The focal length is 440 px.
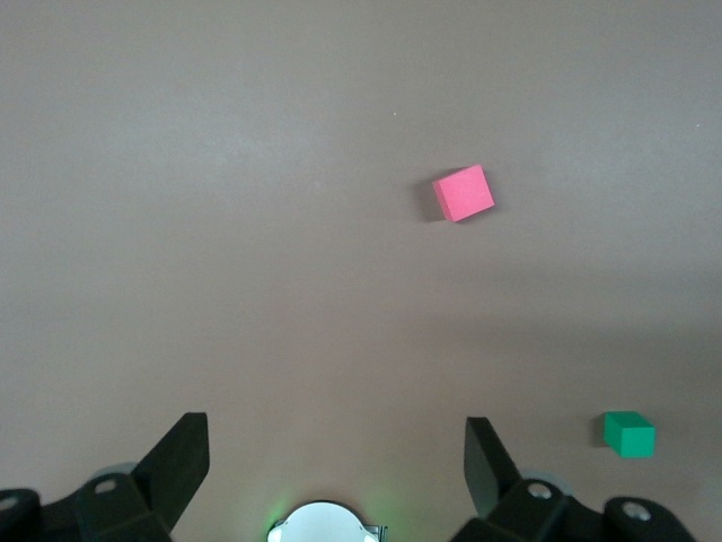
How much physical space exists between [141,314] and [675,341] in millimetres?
844

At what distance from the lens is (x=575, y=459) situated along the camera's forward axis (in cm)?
72.0

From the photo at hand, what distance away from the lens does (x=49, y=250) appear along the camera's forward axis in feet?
2.218

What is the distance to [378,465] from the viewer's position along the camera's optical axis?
731 millimetres

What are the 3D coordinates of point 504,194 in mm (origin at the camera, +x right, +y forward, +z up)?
(207, 646, 120)

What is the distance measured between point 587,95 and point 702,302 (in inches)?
14.33

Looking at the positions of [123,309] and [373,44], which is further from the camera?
[123,309]

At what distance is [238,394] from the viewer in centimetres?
71.3

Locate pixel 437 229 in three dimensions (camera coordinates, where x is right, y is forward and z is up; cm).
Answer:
(10.9, 65.7, 6.9)

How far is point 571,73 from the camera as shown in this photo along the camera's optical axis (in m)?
0.612

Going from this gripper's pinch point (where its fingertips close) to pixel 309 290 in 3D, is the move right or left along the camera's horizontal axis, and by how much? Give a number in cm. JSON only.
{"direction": "left", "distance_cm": 7.5}

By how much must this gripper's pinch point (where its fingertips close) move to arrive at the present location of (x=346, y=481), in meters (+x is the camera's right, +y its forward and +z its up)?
(-0.020, 0.573, -0.286)

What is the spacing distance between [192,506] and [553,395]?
2.100ft

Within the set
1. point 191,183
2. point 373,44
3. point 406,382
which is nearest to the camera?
point 373,44

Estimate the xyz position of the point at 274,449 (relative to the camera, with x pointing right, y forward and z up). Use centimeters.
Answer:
(-15.1, 73.0, -29.1)

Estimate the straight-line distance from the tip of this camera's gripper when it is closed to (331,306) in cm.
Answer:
52.1

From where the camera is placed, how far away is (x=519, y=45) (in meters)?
0.607

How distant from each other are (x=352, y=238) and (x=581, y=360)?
41.0 centimetres

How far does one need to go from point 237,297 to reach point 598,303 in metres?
0.560

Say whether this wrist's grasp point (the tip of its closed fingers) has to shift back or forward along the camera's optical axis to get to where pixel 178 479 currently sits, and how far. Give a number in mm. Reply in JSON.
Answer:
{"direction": "back", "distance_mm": 36}

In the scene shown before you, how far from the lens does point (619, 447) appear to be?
66.4cm

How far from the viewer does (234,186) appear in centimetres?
65.3

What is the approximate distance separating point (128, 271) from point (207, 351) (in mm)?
175

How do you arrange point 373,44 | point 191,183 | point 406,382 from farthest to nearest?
point 406,382
point 191,183
point 373,44

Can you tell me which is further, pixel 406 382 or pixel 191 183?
pixel 406 382

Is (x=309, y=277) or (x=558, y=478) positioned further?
(x=558, y=478)

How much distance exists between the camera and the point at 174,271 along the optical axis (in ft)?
2.224
